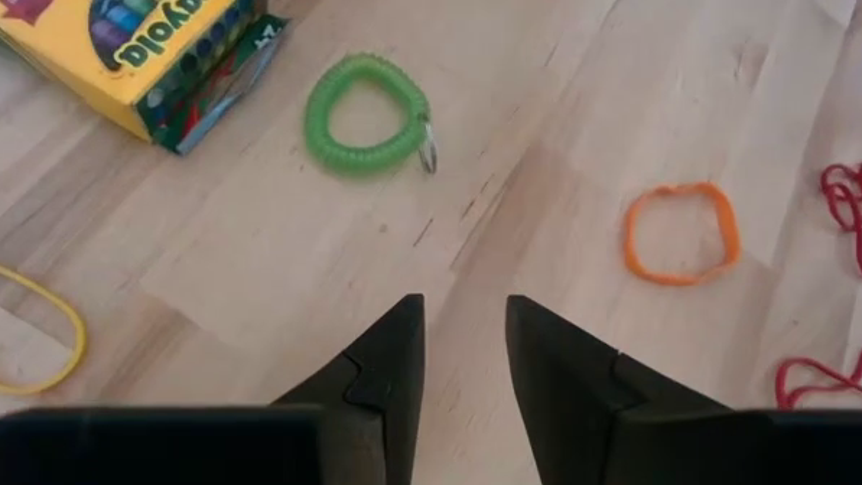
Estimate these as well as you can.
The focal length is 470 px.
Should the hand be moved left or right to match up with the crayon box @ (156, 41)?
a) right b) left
b)
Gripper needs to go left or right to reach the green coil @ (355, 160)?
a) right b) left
b)
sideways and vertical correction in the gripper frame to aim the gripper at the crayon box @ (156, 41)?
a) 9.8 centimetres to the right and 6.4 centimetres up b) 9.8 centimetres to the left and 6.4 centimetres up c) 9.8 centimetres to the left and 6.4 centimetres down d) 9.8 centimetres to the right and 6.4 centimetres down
b)
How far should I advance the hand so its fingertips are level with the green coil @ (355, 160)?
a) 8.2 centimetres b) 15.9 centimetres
a)
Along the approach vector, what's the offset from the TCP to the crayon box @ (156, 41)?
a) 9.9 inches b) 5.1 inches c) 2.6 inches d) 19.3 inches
c)
